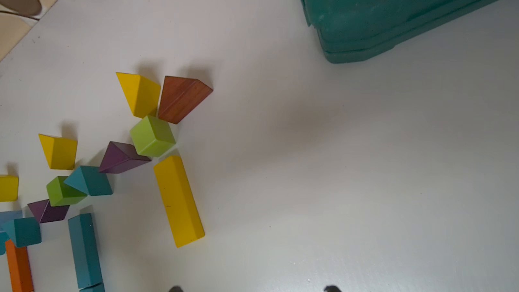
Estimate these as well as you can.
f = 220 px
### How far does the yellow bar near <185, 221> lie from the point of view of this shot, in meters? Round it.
It's 0.23 m away.

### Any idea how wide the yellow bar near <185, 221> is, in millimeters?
It measures about 33 mm.

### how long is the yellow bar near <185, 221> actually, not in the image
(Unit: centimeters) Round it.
It's 9 cm long.

